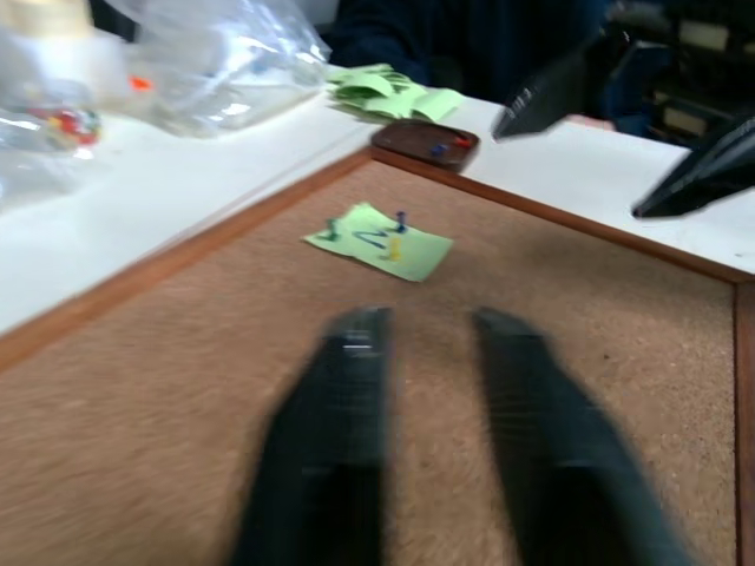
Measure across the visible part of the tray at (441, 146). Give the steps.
True span ≈ 9.3 cm
Endpoints: (381, 128), (474, 156)
Apparent span = √((474 - 381)² + (156 - 128)²) = 97 px
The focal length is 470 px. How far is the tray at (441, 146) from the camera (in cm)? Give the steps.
Depth = focal length × true span / apparent span = 470 × 9.3 / 97 = 45.1 cm
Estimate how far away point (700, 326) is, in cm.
24.9
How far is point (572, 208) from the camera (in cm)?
36.4
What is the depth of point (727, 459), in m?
0.183
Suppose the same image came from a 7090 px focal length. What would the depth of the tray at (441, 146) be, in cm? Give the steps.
Depth = focal length × true span / apparent span = 7090 × 9.3 / 97 = 679.8 cm
